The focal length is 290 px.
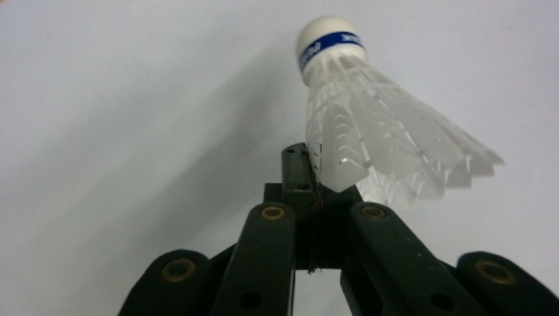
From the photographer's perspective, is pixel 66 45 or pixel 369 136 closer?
pixel 369 136

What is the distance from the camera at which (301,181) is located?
9.0 cm

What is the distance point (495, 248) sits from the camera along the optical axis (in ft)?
0.555

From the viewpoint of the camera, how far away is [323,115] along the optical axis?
0.093 metres

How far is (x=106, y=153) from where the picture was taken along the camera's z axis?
157 mm

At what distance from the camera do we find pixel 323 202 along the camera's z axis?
84 mm

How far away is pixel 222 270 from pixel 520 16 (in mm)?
246

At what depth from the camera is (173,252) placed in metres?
0.063

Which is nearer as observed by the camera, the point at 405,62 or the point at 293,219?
the point at 293,219

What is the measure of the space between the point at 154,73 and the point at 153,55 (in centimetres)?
1.1

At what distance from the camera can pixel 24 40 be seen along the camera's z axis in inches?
6.34

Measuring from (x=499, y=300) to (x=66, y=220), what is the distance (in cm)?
18.2

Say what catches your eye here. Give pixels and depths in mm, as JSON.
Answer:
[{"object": "shuttlecock", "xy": [369, 125], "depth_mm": 86}]

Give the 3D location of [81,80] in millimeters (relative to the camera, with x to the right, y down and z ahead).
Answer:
(-113, -44, 161)

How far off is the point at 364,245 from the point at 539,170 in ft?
0.597

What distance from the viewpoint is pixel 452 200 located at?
171 mm

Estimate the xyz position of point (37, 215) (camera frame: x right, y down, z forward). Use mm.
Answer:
(-128, 30, 150)

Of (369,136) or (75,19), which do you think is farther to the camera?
(75,19)
